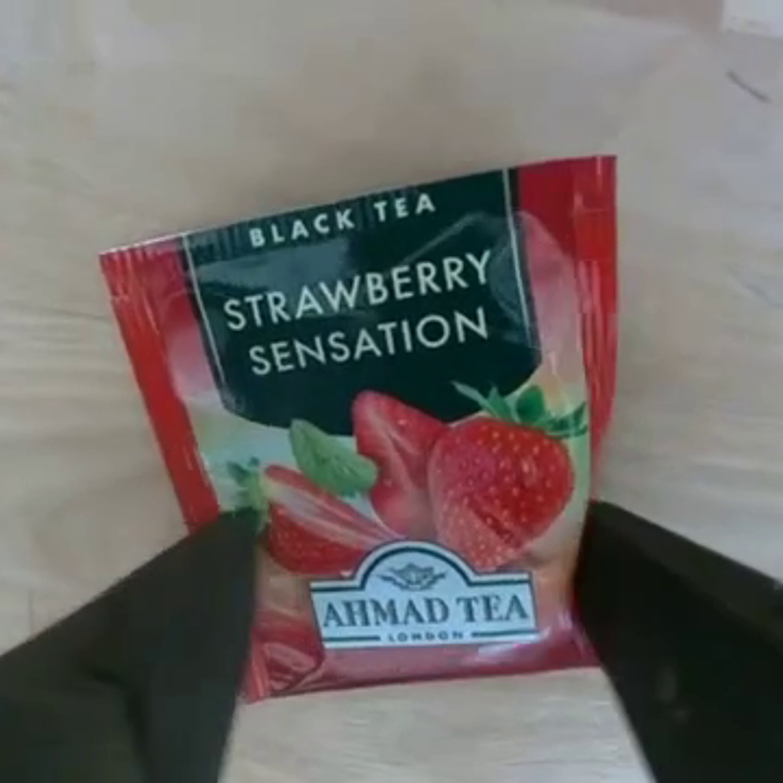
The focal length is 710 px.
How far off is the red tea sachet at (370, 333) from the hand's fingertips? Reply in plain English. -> roughly 43 mm
